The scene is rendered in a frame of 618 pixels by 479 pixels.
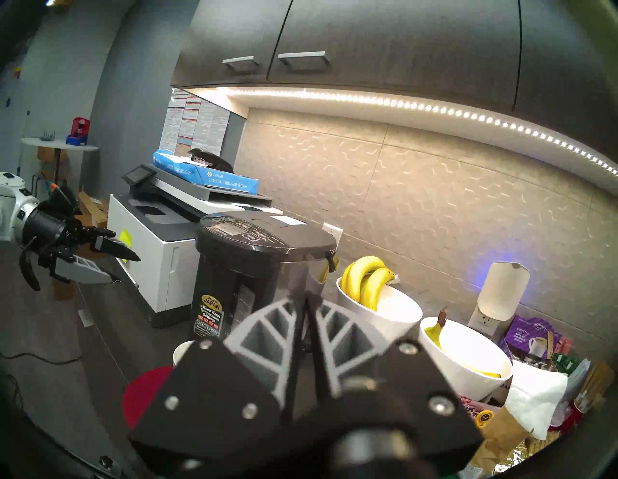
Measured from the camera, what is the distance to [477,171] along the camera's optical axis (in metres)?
0.57

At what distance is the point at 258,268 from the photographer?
12.47 inches

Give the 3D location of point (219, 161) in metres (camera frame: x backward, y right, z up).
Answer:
(-0.700, -0.264, 0.224)

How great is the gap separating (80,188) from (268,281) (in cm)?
394.1

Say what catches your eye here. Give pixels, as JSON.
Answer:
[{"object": "dark grey water dispenser", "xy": [254, 267]}]

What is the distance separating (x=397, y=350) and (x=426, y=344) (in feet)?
1.54

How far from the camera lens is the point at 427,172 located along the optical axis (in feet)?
2.08

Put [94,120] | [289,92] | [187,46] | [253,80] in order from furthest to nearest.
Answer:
[94,120] > [187,46] > [289,92] > [253,80]

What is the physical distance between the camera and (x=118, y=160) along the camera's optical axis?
1.88 meters

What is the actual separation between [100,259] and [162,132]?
42.05 inches

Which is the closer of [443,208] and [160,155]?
[443,208]

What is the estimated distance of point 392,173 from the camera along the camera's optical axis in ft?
2.25

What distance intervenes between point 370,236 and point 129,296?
0.72 meters

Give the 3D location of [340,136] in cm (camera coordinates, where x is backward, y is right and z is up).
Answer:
(-76.7, 11.6, 32.7)

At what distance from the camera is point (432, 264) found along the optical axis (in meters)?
0.64

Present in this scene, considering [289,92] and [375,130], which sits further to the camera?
[375,130]

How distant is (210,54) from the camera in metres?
0.58

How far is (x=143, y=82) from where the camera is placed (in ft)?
5.41
